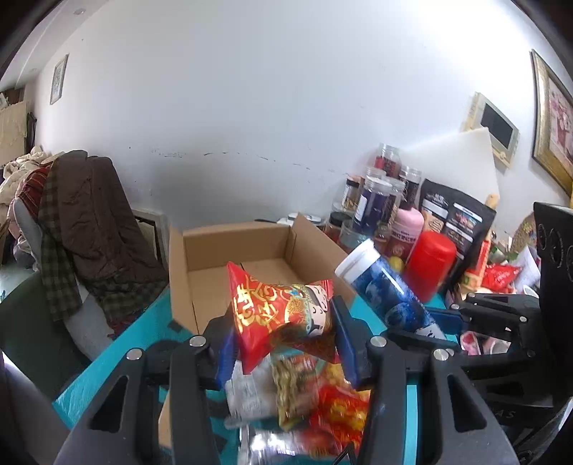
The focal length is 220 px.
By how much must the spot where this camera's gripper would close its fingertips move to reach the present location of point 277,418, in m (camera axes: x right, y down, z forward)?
(-0.011, 0.188, 0.081)

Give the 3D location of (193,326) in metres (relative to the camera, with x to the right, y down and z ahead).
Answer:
(-0.103, 0.095, 0.218)

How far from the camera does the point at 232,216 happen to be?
0.756 m

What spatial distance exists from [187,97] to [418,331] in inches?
33.02

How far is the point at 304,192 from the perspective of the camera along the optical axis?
2.156 feet

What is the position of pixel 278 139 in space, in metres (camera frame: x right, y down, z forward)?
(-0.022, -0.303, 0.598)

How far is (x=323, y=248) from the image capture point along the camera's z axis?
0.391 m

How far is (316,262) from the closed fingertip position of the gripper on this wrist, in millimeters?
287

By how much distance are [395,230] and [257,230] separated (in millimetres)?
336

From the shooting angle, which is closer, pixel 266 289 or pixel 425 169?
pixel 266 289

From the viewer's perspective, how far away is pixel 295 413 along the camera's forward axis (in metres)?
0.181

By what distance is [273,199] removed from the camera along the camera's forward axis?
68.9cm

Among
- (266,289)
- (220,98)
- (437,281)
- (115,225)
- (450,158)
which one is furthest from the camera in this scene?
(115,225)

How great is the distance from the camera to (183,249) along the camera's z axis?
1.137ft

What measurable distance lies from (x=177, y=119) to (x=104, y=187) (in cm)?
36.6

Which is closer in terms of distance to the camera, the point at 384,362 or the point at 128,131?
the point at 384,362

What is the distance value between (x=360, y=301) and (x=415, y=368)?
0.392 m

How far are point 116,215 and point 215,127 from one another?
1.619 feet

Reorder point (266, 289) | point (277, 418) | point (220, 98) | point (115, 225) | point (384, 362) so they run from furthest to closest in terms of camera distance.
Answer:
point (115, 225) > point (220, 98) > point (277, 418) > point (266, 289) > point (384, 362)

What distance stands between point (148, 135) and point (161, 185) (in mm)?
222

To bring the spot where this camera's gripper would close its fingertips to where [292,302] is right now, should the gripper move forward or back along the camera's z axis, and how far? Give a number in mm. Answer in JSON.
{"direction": "back", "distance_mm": 37}

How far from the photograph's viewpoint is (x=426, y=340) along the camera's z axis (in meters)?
0.099

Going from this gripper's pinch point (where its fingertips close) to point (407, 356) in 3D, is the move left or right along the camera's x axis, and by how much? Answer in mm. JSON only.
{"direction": "right", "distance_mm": 48}

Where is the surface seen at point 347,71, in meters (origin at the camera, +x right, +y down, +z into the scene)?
(0.170, -0.471, 0.452)

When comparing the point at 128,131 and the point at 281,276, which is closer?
the point at 281,276

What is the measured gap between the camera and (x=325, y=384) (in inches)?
9.54

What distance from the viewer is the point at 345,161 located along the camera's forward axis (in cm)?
58.3
